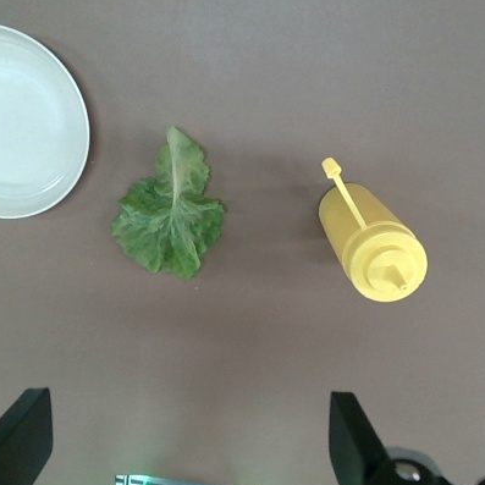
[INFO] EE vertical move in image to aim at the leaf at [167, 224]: up
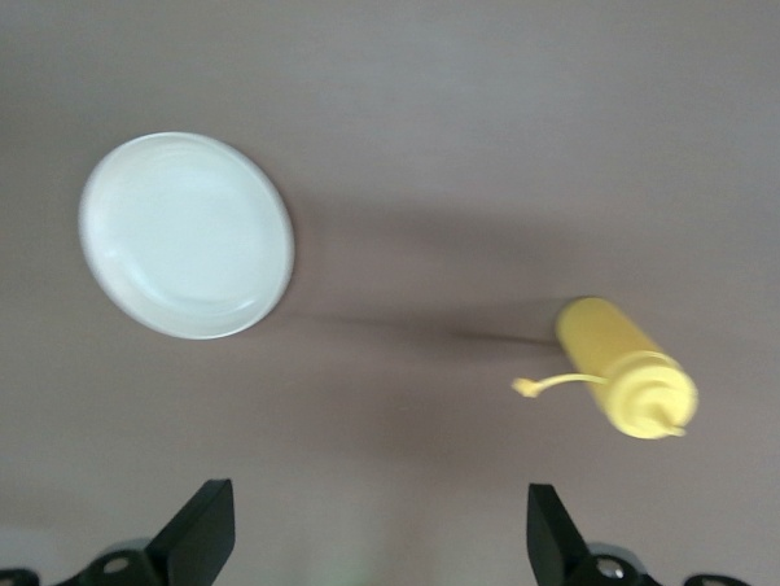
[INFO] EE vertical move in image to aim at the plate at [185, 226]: up
